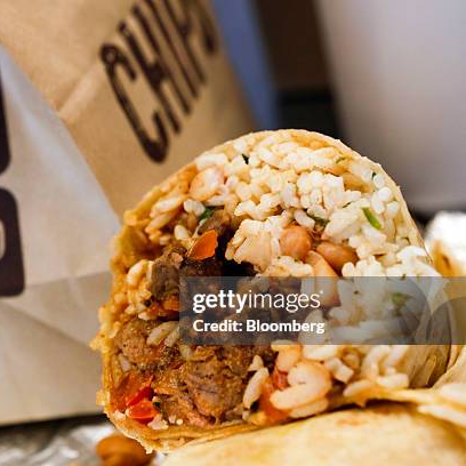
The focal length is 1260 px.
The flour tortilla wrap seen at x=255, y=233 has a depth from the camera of 0.30 meters.
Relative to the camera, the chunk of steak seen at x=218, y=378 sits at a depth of 0.29 meters.
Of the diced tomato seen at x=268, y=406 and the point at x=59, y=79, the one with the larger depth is the point at x=59, y=79.
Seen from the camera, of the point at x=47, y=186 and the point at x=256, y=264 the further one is the point at x=47, y=186.
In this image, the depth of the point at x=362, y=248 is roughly 0.29 meters.
